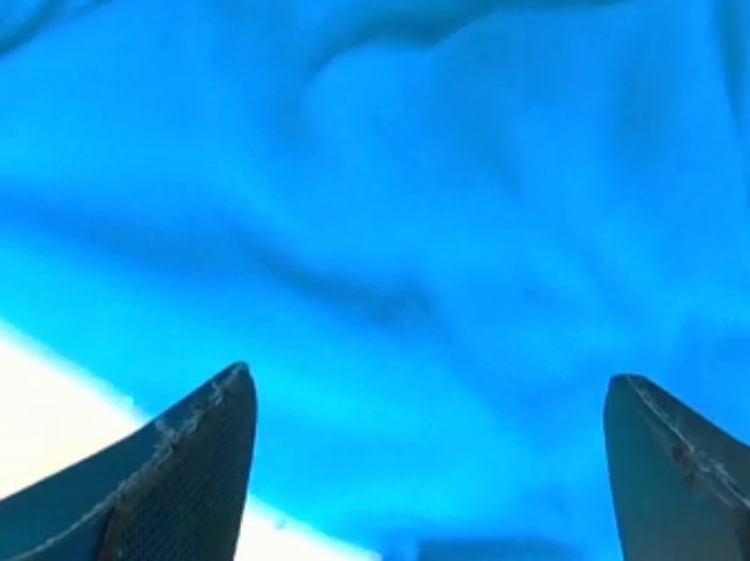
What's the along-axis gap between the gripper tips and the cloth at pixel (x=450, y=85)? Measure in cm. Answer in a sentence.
The forward offset of the cloth at pixel (x=450, y=85) from the gripper's fingertips along the gripper's axis is 6.9 cm.
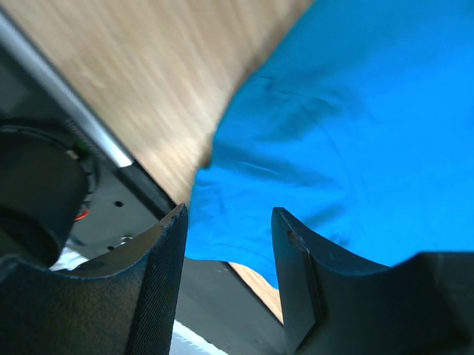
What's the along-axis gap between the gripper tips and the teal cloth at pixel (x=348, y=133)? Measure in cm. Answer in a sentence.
The forward offset of the teal cloth at pixel (x=348, y=133) from the gripper's fingertips along the gripper's axis is 6.4 cm.
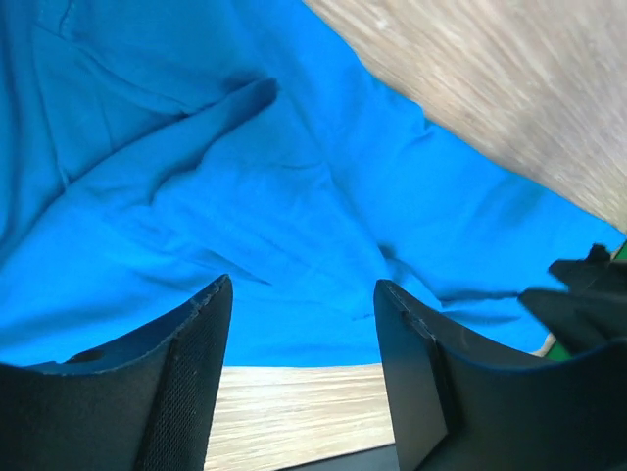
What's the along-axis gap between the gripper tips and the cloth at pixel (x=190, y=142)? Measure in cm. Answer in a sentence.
The forward offset of the cloth at pixel (x=190, y=142) from the gripper's fingertips along the gripper's axis is 5.6 cm.
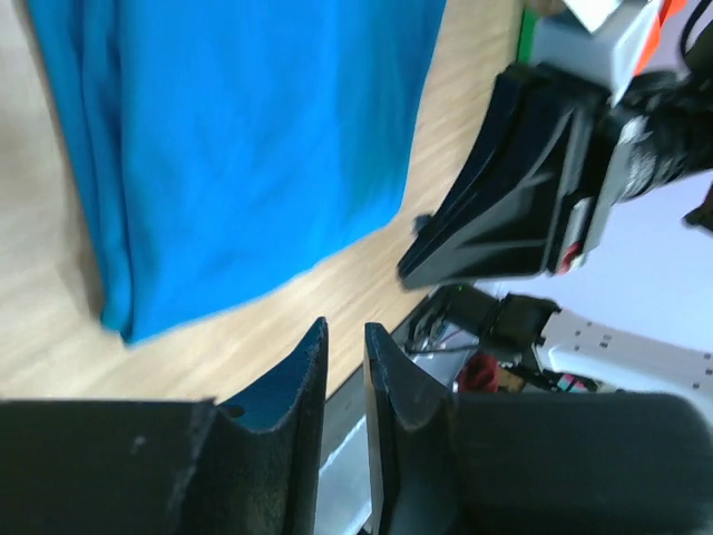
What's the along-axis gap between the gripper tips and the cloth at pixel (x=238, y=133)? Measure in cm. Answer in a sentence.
The forward offset of the cloth at pixel (x=238, y=133) from the gripper's fingertips along the gripper's axis is 7.4 cm.
